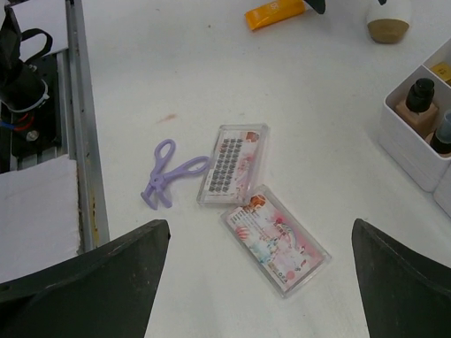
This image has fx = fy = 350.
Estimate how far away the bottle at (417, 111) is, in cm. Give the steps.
Physical size ≈ 3.8 cm
Opposite edges: (408, 124), (433, 92)
Size in pixels = √((433 - 408)² + (124 - 92)²) = 41 px
Depth = focal length · physical size / size in pixels = 350 · 3.8 / 41 = 32.4 cm
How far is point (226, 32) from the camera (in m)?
0.548
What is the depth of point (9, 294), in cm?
7.1
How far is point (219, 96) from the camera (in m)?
0.489
